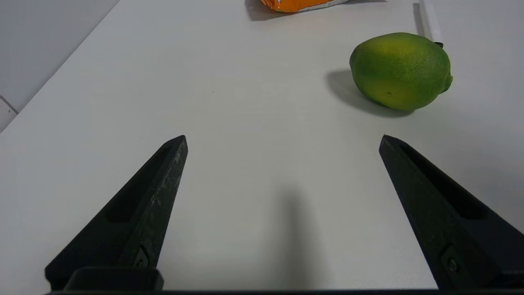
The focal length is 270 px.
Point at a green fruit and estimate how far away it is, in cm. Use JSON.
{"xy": [401, 69], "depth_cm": 25.1}
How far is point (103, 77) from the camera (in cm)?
36.0
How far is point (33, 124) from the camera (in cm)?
30.6
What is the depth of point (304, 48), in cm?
38.7
